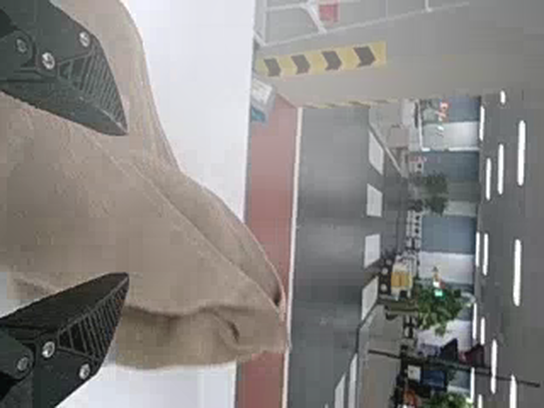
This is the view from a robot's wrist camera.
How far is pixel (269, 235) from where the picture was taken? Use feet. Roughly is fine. 10 ft
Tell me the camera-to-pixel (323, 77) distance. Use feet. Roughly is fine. 8 ft
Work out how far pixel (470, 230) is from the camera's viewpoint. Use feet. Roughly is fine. 41 ft
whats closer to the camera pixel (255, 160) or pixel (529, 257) pixel (255, 160)
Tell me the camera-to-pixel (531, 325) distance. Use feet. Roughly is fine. 21 ft
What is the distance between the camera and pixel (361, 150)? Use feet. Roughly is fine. 20 ft
